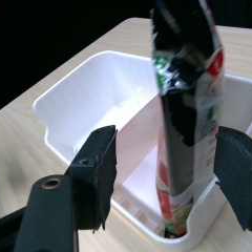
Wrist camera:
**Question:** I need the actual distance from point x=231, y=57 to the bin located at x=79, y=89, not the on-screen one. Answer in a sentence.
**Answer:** In the real scene, point x=231, y=57 and the bin located at x=79, y=89 are separated by 9.7in, point to point.

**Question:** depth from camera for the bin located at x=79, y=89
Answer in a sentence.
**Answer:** The bin located at x=79, y=89 sits 12.9in from the camera.

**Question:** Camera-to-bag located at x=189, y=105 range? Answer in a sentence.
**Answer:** Measured from the camera, the bag located at x=189, y=105 is 3.2in away.

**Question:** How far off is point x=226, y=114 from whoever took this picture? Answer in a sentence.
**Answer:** The distance from the camera to point x=226, y=114 is 9.0in.

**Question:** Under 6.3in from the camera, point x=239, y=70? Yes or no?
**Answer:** no

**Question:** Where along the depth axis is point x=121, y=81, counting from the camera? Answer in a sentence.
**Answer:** Point x=121, y=81 is at a depth of 13.6in.

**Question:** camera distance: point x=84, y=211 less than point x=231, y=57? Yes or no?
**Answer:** yes

